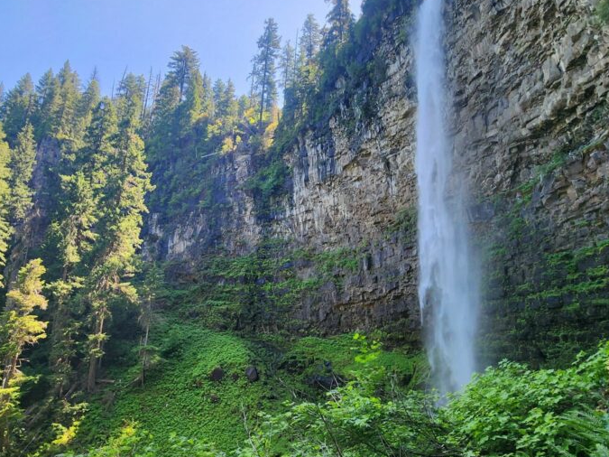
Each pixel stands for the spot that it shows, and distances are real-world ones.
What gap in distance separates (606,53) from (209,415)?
17.8 meters

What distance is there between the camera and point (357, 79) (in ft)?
78.1

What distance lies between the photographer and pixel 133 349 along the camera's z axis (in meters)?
19.3

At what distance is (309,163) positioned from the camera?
25.6m

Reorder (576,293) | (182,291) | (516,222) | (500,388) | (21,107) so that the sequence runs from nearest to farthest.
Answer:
(500,388), (576,293), (516,222), (182,291), (21,107)

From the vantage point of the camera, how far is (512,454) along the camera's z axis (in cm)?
336

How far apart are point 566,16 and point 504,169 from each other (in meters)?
4.65

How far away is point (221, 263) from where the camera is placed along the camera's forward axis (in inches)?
1107

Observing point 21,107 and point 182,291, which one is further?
point 21,107

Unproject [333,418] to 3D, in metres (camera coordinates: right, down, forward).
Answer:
(0.30, 2.03, 3.98)

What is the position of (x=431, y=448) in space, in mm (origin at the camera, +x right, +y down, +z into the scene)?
(1259, 2209, 3811)

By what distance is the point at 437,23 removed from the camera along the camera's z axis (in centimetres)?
1934

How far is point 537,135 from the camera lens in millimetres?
14448

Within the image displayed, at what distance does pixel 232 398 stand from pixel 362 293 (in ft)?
28.6

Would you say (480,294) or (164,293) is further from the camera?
(164,293)

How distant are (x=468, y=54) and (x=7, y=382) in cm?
2287

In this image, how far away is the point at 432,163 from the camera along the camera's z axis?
737 inches

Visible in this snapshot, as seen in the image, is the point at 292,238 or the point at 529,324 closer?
the point at 529,324

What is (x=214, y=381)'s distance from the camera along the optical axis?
17.6 metres

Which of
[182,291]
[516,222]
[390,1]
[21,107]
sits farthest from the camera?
[21,107]

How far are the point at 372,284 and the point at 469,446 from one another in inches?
672

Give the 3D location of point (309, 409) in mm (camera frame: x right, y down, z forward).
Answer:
(36, 1874, 3850)

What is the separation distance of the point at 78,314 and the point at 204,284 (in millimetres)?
9153
